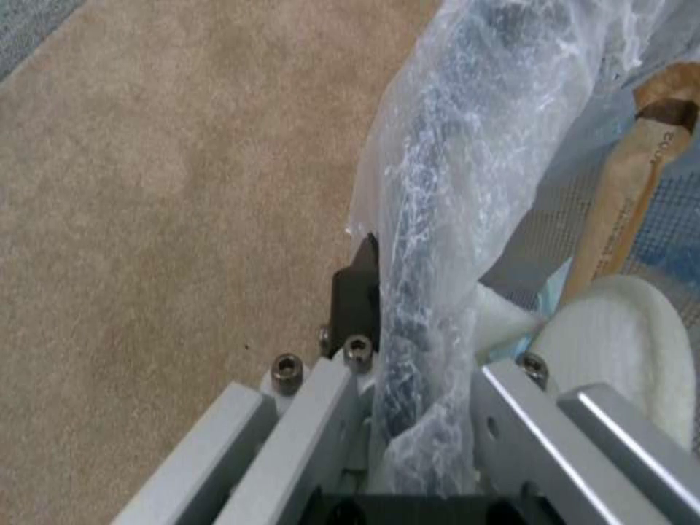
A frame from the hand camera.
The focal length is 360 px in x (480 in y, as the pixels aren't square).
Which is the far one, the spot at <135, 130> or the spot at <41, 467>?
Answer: the spot at <135, 130>
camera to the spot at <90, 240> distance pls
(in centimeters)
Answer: 39.3 centimetres
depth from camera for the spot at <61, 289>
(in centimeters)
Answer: 36.7 centimetres
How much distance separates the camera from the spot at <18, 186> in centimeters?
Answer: 39.6 centimetres
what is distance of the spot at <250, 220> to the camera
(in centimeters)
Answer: 44.8 centimetres
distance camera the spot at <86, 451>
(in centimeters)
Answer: 32.3 centimetres
